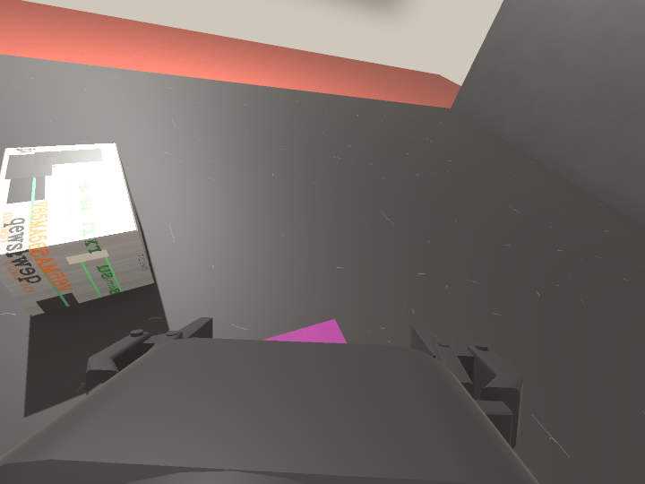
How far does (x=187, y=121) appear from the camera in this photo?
400 mm

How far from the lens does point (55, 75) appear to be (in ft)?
1.373

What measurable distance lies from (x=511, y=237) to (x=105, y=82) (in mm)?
631

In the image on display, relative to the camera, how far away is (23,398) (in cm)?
14.3

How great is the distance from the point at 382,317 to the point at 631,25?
0.658m

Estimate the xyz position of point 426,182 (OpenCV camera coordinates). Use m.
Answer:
(0.155, -0.088, 0.418)

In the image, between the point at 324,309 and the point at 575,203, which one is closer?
the point at 324,309

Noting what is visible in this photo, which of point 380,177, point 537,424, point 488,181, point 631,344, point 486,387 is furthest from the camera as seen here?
point 488,181

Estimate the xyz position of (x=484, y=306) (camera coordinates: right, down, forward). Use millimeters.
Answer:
(148, 59, 258)

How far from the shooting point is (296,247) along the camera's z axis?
262mm

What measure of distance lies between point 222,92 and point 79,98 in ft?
0.687

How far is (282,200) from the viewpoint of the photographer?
31.1 cm

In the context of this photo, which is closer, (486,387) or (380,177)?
(486,387)

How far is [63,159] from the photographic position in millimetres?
203

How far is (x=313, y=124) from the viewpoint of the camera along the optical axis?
1.609 ft

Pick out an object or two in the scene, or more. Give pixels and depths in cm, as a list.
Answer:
- box [68, 227]: 16.2 cm

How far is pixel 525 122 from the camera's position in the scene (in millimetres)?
619

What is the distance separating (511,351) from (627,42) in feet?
1.951
